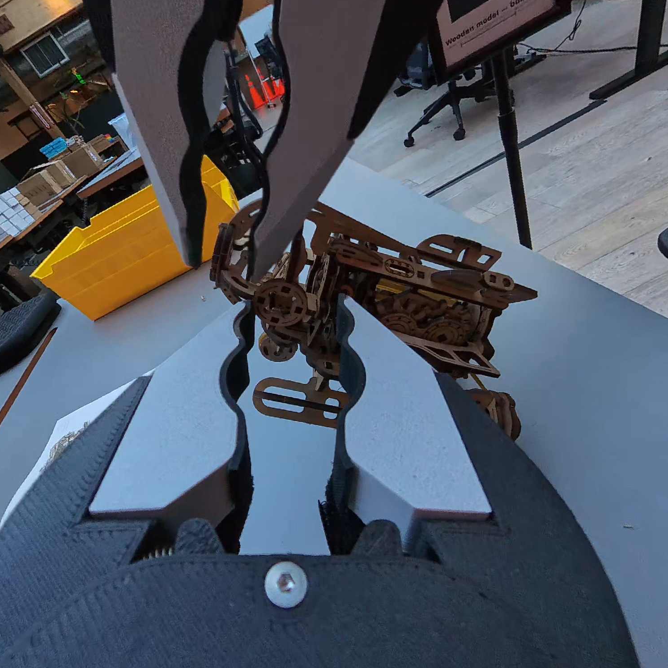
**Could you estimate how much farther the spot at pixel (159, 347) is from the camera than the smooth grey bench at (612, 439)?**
21.6 centimeters.

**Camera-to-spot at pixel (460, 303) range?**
16.5 centimeters.

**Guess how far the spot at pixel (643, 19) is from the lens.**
193.3 centimeters.

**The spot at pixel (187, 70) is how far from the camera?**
9.7 centimeters.

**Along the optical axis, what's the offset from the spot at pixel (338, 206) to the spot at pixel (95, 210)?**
390.7 centimeters.

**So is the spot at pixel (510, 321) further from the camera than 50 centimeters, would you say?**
No.

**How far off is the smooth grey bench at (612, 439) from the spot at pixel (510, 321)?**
9.2 centimeters.

